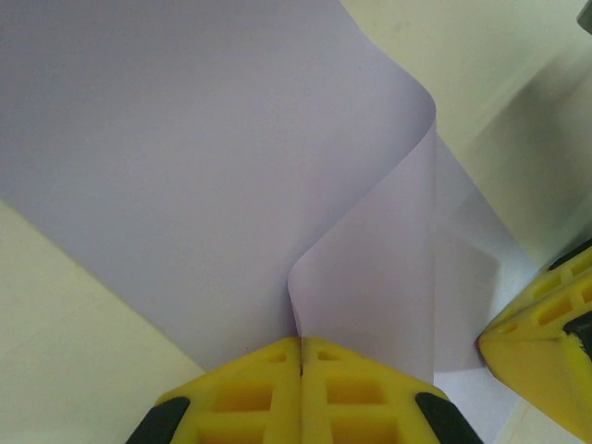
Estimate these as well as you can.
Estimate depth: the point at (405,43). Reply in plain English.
From the viewpoint of this photo, the point at (405,43) is 4.5 inches away.
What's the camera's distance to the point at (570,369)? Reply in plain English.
The point at (570,369) sits 3.5 inches from the camera.
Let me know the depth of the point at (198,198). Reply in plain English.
The point at (198,198) has a depth from the camera of 3.7 inches.
